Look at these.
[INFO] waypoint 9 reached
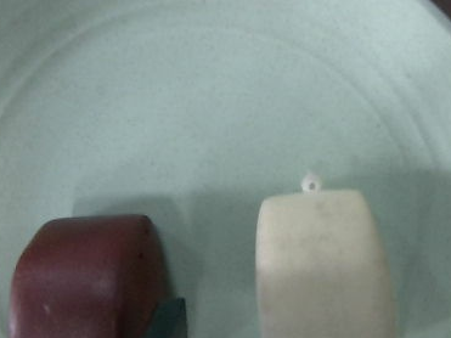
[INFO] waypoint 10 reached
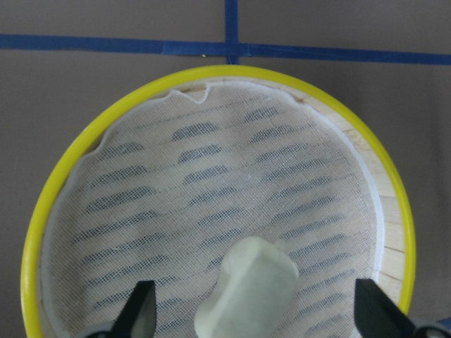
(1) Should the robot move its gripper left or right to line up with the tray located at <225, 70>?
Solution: left
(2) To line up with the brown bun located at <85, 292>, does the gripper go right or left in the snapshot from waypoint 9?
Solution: left
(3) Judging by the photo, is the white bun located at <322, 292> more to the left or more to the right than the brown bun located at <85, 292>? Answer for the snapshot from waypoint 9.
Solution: right
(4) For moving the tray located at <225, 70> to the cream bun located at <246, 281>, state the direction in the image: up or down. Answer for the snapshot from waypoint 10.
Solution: down
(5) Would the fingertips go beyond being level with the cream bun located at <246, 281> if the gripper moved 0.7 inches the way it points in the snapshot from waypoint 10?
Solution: no
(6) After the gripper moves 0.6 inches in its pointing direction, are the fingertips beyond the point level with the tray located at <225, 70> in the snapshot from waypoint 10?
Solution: no
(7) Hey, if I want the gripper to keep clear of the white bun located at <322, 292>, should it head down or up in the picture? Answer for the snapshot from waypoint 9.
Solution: down
